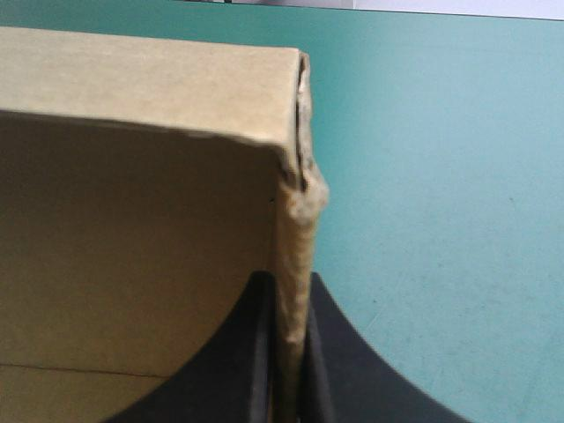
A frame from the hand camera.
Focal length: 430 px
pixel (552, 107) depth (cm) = 31.5
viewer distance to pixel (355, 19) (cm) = 40.3
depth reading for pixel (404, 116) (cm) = 32.7
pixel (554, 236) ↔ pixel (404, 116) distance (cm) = 12.7
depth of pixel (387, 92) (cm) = 34.4
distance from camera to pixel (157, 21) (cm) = 44.3
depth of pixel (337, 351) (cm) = 8.1
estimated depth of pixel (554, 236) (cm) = 25.9
